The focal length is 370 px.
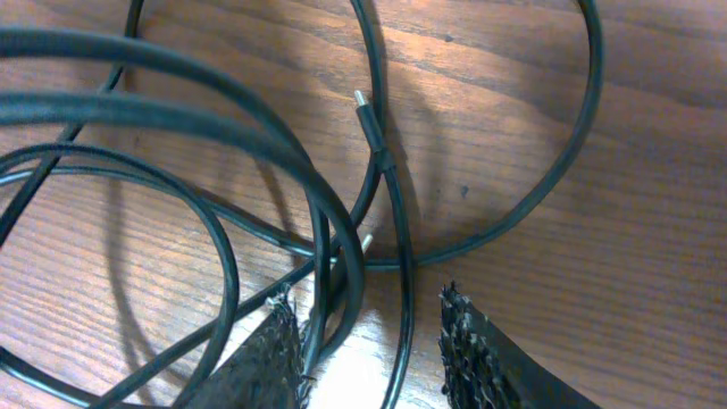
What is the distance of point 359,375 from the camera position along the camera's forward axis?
13.1 cm

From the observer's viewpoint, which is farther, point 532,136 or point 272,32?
point 272,32

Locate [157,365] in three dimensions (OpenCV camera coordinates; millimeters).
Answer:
(-80, 64, 143)

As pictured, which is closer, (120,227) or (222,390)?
(222,390)

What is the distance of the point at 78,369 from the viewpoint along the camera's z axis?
0.15 meters

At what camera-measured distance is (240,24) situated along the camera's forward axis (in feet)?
0.54

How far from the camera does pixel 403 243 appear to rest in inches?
5.27

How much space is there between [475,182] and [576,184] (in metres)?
0.03

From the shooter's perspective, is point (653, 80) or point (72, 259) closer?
point (653, 80)

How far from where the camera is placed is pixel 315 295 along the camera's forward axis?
130mm

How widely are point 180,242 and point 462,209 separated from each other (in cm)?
11.4

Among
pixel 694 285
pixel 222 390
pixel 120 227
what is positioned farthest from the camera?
pixel 120 227

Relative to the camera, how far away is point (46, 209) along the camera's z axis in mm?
166

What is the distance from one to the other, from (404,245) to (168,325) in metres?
0.10

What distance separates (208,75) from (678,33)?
0.594ft

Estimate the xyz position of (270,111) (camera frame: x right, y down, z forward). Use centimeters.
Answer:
(-3.6, -3.6, 14.8)

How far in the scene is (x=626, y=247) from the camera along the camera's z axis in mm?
123

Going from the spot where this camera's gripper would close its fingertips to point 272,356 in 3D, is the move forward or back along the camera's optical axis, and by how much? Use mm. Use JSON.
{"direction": "back", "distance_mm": 17}

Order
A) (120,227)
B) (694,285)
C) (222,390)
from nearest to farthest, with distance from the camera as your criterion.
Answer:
(222,390)
(694,285)
(120,227)

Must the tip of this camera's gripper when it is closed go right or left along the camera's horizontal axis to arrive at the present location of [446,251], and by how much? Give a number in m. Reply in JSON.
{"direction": "right", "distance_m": 0.031}

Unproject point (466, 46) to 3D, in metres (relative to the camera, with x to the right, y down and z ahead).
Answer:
(0.042, -0.062, 0.145)

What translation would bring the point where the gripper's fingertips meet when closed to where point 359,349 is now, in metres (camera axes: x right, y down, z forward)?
(0.000, 0.018, 0.038)

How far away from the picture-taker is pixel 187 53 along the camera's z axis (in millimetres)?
167

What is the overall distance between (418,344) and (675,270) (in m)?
0.09

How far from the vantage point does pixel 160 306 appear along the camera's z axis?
0.488 feet

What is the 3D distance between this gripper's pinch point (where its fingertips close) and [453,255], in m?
0.05

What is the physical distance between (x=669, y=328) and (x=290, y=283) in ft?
0.42
